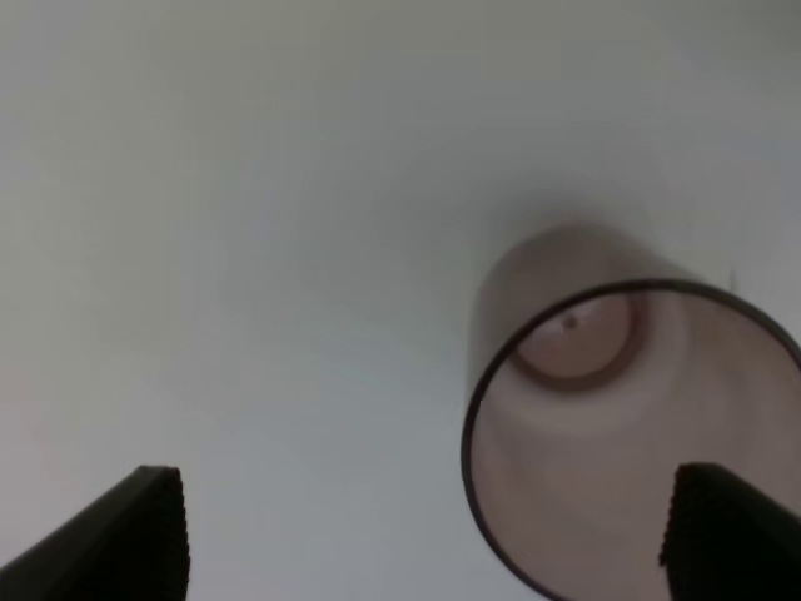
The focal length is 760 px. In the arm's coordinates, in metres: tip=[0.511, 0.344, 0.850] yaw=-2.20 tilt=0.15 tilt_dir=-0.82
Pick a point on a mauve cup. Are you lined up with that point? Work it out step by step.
Mauve cup: at (621, 369)
Going straight down, the gripper lands at: (405, 294)
Error right in the image ~ 0.071 m
Error up in the image ~ -0.025 m
Image right, in the arm's axes = (cos(yaw), sin(yaw)) = (cos(-2.20), sin(-2.20)) = (-0.589, -0.808)
Image up, in the arm's axes = (-sin(yaw), cos(yaw)) = (0.808, -0.589)
Move = error right * image right + error up * image up = 0.071 * (-0.589, -0.808) + (-0.025) * (0.808, -0.589) = (-0.062, -0.043) m
Target = tip + move = (0.511, 0.344) + (-0.062, -0.043) = (0.449, 0.301) m
Length of the move = sqrt((-0.062)**2 + (-0.043)**2) = 0.075 m
Lined up (within 0.02 m)? 0.075 >= 0.02, so no
